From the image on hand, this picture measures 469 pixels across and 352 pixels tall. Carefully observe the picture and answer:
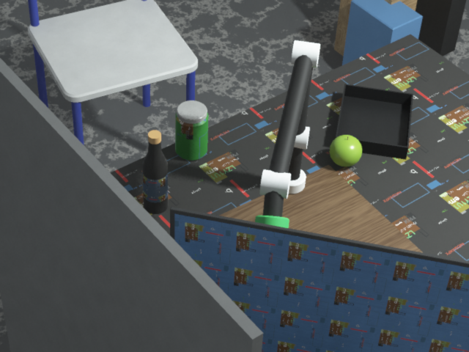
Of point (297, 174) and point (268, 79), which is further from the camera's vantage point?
point (268, 79)

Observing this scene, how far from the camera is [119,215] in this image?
1739mm

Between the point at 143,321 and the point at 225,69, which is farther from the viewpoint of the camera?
the point at 225,69

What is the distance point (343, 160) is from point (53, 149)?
3.132ft

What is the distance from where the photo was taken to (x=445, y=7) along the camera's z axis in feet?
12.86

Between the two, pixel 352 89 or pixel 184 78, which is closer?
pixel 352 89

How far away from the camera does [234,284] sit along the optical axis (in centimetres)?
198.3

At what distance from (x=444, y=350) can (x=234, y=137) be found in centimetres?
94.7

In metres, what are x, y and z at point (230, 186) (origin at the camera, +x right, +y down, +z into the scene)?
(-0.010, 0.027, 2.587)

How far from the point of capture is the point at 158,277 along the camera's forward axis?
1.71m

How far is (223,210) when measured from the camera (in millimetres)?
2524

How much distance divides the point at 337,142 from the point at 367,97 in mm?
288

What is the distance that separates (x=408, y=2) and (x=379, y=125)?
1.12 metres

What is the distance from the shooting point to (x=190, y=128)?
257.0 cm

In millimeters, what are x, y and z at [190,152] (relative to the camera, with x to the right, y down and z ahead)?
(-113, -60, 2624)

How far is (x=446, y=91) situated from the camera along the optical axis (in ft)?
9.52

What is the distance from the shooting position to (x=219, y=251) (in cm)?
192.8

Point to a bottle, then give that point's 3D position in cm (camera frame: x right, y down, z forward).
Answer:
[154, 176], at (-18.6, 0.1, 241.9)
